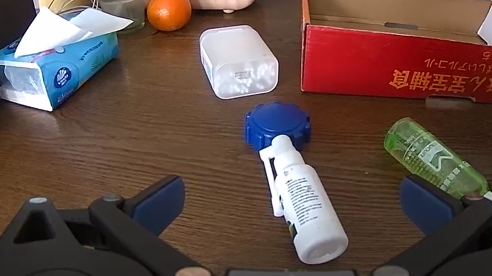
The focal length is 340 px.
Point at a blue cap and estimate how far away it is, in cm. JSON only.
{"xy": [277, 126], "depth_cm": 25.7}
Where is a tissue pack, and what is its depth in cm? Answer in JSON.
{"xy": [55, 73], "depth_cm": 27.0}
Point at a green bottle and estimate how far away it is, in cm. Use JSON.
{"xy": [436, 157], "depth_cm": 21.6}
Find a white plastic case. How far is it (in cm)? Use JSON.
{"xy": [239, 61], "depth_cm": 30.8}
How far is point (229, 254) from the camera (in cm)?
17.8
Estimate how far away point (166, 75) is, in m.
0.349
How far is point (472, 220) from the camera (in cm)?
7.8
